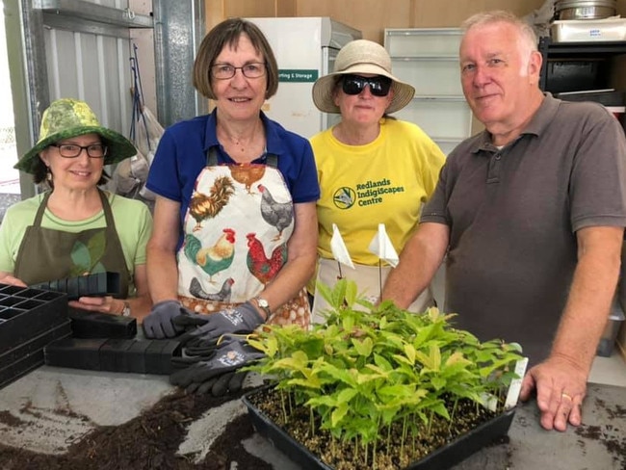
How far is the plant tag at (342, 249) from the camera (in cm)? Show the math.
Edge pixels: (333, 223), (353, 269)
Physical size ≈ 9.1 cm
Apparent size = √((353 - 333)² + (269 - 223)²) = 50 px
Focal length ≈ 580 px
Distance from the camera = focal length · physical size / apparent size = 580 · 9.1 / 50 = 105.6 cm
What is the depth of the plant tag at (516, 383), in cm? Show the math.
Edge pixels: (522, 358), (509, 409)
Physical size ≈ 9.4 cm
Apparent size = √((522 - 509)² + (409 - 358)²) = 53 px
Distance from the camera = focal length · physical size / apparent size = 580 · 9.4 / 53 = 102.9 cm
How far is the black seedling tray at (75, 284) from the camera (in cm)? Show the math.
Edge pixels: (31, 287), (120, 280)
Physical size ≈ 23.0 cm
Apparent size = √((120 - 31)² + (287 - 280)²) = 89 px
Distance from the camera = focal length · physical size / apparent size = 580 · 23.0 / 89 = 149.9 cm
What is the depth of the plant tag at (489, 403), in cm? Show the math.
Edge pixels: (490, 393), (490, 411)
Physical size ≈ 3.2 cm
Apparent size = 411 - 393 = 18 px
Distance from the camera = focal length · physical size / apparent size = 580 · 3.2 / 18 = 103.1 cm
